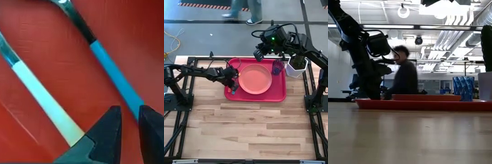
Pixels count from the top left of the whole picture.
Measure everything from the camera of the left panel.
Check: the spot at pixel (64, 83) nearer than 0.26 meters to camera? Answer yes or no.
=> yes
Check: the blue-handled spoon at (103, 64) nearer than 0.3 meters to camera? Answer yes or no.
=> yes
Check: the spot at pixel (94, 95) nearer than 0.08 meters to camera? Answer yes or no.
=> no
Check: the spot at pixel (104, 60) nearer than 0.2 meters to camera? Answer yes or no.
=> yes
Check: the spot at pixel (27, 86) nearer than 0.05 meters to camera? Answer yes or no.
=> no
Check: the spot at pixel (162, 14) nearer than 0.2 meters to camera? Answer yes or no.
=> yes
